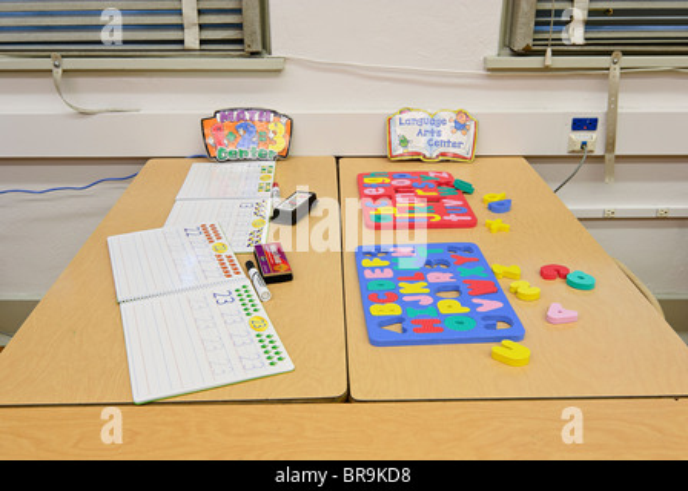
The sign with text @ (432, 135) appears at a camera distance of 261.8 centimeters.
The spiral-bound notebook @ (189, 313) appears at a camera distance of 181.6 centimeters.
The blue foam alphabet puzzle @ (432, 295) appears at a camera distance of 185.9 centimeters.
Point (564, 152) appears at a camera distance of 269.5 centimeters.
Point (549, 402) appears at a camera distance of 160.6 centimeters.
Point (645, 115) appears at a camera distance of 264.1 centimeters.
